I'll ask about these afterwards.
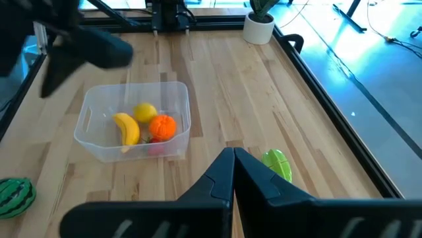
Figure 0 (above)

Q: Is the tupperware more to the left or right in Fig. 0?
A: Left
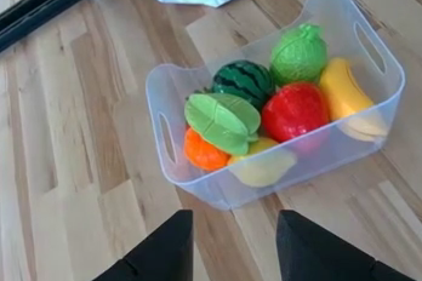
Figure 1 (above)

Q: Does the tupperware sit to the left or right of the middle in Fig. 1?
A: Right
